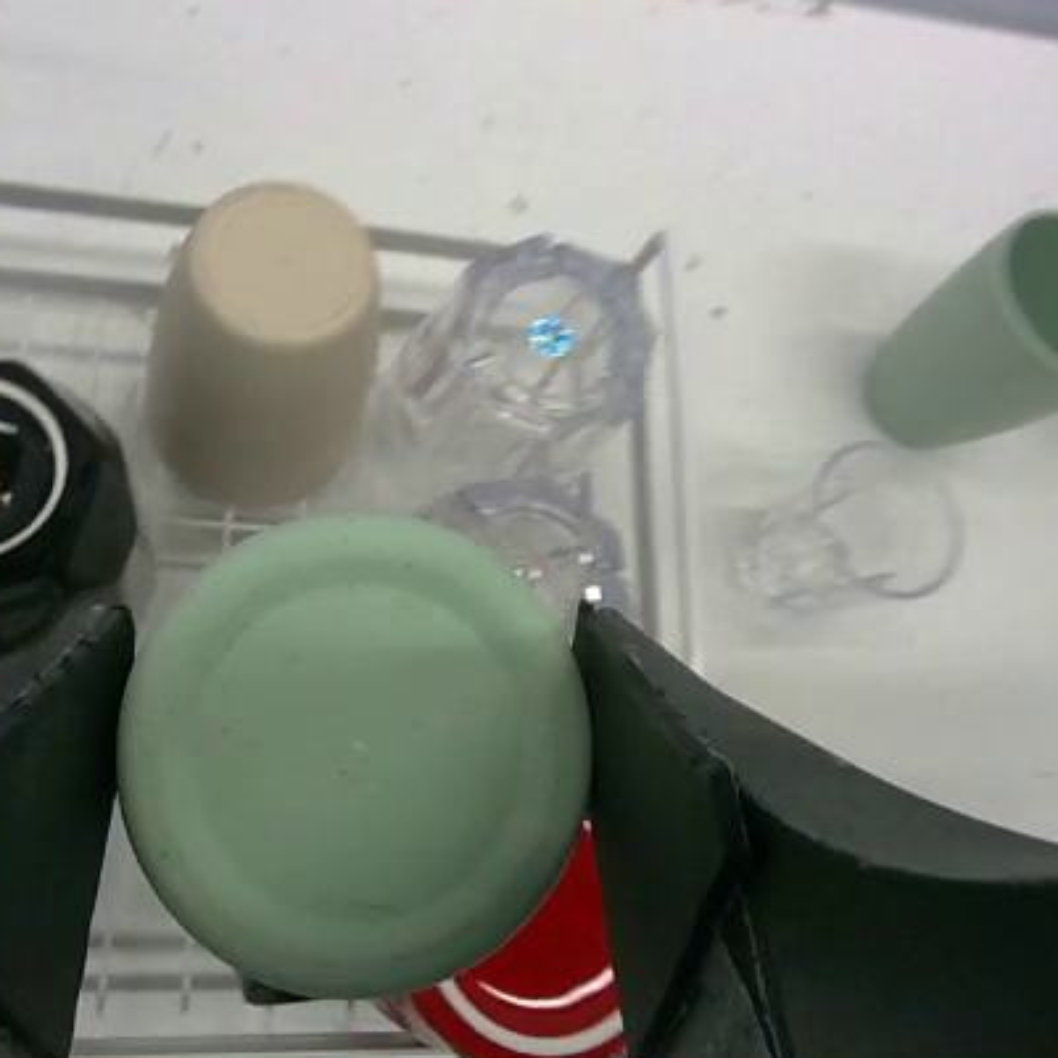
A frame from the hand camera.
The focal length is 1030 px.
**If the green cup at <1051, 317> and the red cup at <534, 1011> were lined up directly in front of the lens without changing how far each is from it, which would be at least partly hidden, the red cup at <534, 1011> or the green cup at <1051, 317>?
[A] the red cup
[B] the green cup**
[B] the green cup

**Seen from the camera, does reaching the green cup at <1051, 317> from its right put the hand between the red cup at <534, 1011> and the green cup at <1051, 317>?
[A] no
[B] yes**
[A] no

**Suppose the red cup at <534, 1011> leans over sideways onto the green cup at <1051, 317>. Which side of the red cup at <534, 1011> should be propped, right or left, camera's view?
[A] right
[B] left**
[A] right

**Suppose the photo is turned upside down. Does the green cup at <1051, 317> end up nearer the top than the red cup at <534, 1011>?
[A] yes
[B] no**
[B] no

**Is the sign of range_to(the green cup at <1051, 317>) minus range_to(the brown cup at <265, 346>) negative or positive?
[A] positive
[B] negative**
[A] positive

